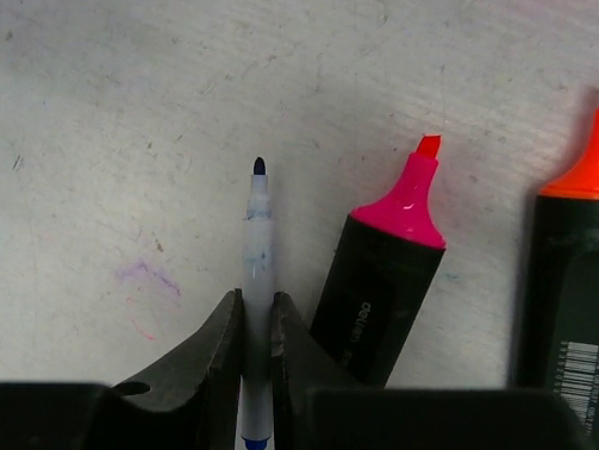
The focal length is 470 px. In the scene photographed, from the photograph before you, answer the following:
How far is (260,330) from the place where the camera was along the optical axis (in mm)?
135

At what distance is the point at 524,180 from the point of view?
128mm

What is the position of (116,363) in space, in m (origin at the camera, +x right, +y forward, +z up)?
(-0.069, 0.169, -0.052)

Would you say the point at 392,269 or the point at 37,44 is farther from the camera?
the point at 37,44

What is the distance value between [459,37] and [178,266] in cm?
11.0

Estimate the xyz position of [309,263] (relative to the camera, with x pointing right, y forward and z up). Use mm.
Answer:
(3, 146, -12)

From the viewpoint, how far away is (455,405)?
1.32 inches

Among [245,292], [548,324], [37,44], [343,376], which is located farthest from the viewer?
[37,44]

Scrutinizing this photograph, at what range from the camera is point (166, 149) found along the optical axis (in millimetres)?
155

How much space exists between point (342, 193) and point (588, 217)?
0.206 ft

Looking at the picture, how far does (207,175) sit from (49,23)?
0.261 ft

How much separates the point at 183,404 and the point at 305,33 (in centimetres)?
11.2

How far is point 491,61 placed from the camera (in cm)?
12.7

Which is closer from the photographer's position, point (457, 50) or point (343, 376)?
point (343, 376)

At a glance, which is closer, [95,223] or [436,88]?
[436,88]

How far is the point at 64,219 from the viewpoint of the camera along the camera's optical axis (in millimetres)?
169

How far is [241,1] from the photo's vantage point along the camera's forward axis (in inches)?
5.64

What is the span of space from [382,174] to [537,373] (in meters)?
0.067

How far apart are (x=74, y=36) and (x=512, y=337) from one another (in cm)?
17.0

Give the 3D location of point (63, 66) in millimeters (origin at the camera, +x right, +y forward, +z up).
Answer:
(-83, 162, 56)

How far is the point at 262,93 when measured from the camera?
144mm

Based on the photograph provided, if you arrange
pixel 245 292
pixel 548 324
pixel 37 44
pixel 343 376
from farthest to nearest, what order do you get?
pixel 37 44, pixel 245 292, pixel 548 324, pixel 343 376

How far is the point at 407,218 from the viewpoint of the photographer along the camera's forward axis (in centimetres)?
12.3
